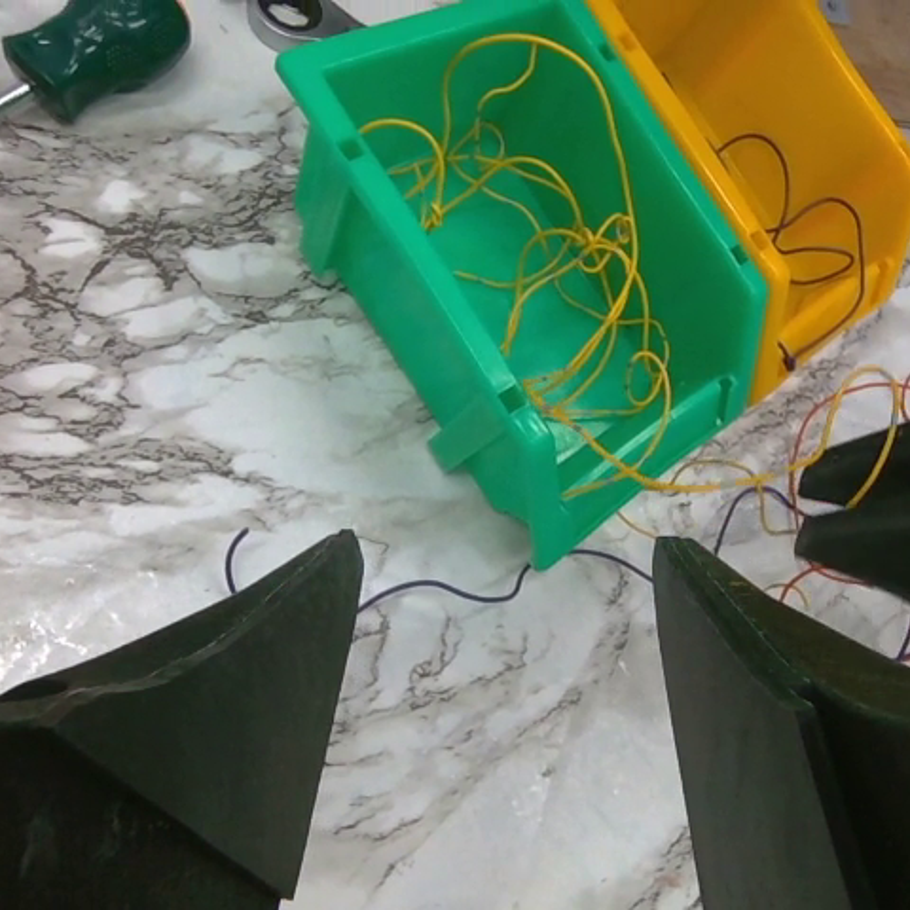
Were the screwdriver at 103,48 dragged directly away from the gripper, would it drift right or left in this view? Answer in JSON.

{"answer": "left"}

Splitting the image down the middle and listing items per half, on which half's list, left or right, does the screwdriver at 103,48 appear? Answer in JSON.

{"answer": "left"}

